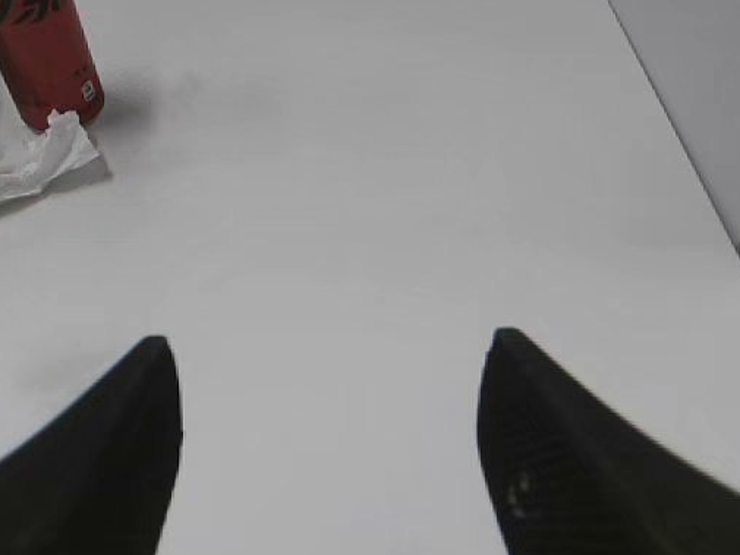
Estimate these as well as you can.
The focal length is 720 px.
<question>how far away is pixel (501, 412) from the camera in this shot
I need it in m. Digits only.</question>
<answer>0.113</answer>
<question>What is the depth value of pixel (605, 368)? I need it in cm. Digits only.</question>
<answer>39.3</answer>
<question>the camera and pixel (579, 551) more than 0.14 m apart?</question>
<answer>no</answer>
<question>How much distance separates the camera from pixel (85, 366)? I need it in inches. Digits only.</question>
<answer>15.0</answer>
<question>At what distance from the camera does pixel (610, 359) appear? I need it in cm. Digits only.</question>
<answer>39.7</answer>
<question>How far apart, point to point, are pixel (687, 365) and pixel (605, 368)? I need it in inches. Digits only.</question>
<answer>1.8</answer>
